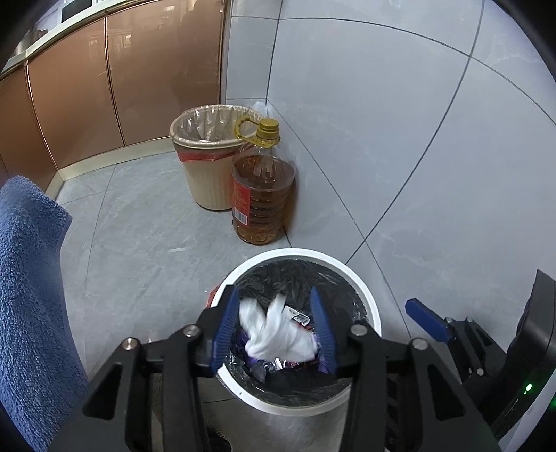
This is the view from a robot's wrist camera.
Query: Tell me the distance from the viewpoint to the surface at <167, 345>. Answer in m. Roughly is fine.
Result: 0.07 meters.
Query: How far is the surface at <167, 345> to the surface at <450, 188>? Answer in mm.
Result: 257 millimeters.
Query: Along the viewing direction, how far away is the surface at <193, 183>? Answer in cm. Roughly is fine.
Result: 61 centimeters.
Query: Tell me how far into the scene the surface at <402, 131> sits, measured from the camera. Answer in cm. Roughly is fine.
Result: 20 centimeters.
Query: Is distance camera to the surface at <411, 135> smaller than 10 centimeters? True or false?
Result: False.
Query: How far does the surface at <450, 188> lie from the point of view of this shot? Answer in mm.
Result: 160 millimeters.
